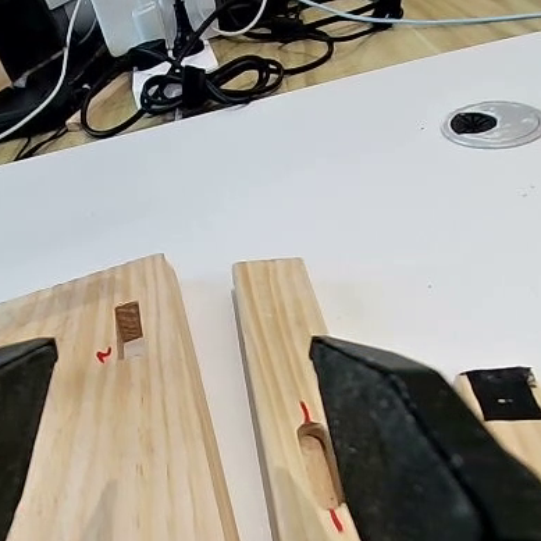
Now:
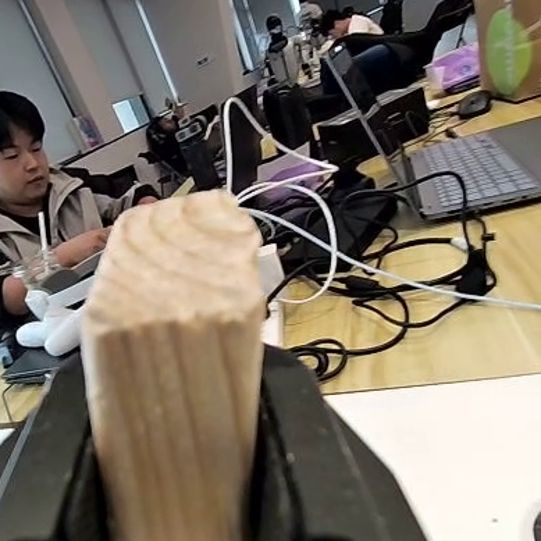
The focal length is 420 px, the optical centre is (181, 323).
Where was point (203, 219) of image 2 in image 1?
moved
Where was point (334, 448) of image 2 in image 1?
on the gripper
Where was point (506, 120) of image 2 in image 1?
out of view
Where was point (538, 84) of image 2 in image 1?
out of view
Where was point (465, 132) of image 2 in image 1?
out of view
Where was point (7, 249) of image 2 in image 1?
out of view
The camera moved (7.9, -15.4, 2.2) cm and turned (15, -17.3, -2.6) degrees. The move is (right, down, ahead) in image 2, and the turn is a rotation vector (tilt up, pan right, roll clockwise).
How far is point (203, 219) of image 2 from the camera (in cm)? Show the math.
Match in image 1: it moved, so can't triangulate
Depth ~ 8.1 cm
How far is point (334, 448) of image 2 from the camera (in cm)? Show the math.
Match in image 1: it moves with the camera, so can't triangulate
Depth ~ 6.1 cm
